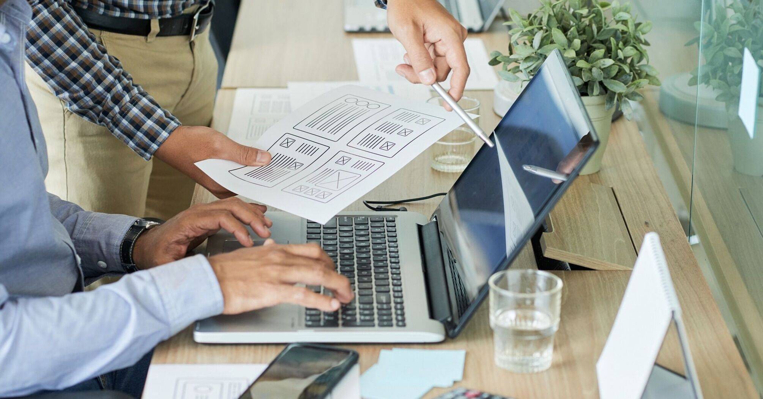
What is the distance between the camera and the laptop keyboard at (x=362, y=271)? 1.161 meters
How far is the white paper with wireframe sketch at (x=335, y=151) from me, looking through this camera? 1.277 meters
What's the straight distance from the glass of water at (x=524, y=319) over to the silver laptop at (x=435, y=246)? 0.198 meters
Where along the depth axis is the glass of water at (x=524, y=319), counting from the camera? 1.045 meters
the depth at the silver laptop at (x=435, y=246)? 1.218 meters
From where this photo was taken, how far away is the surface at (x=235, y=282)? 1.070 meters
Can you tell how far the surface at (x=599, y=228) is from the camera? 1.264 meters
